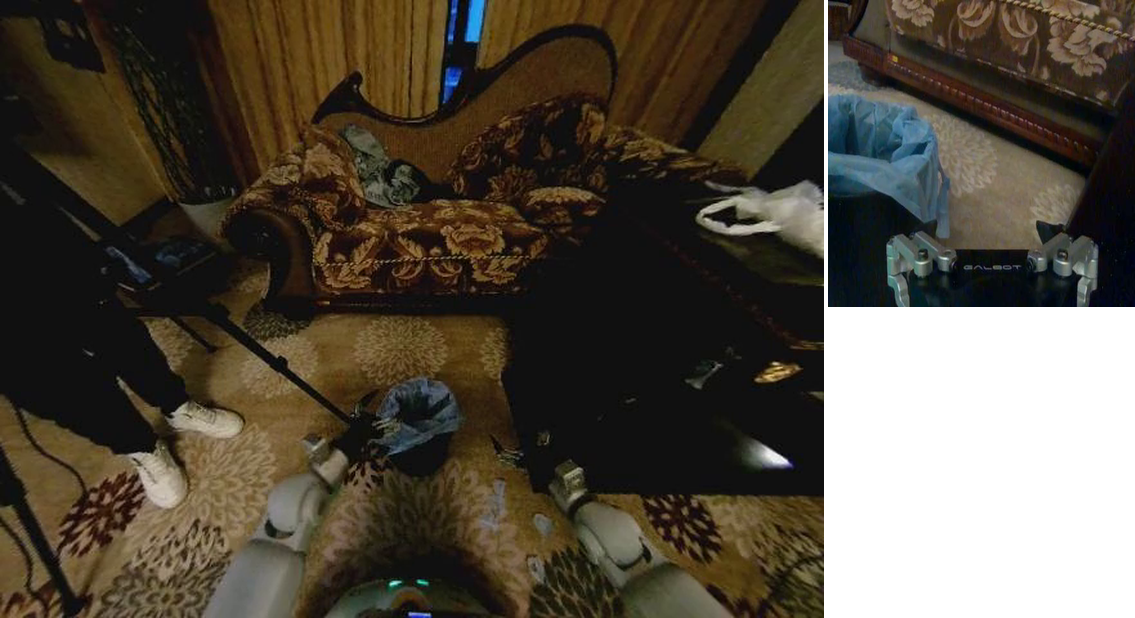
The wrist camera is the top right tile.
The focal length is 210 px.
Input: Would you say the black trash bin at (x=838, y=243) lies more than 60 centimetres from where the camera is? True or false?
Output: False.
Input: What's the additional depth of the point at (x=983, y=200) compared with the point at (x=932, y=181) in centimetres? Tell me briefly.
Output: I'd say 35.8 centimetres.
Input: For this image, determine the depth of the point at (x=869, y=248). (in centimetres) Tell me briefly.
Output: It's 30.7 centimetres away.
